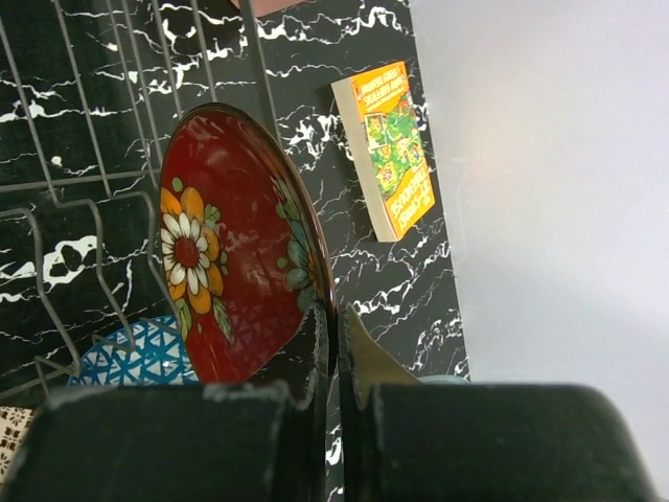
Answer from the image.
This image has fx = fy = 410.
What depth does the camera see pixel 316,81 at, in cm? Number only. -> 43.6
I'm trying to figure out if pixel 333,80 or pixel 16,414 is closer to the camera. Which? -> pixel 16,414
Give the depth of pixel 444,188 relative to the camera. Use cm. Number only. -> 65.8
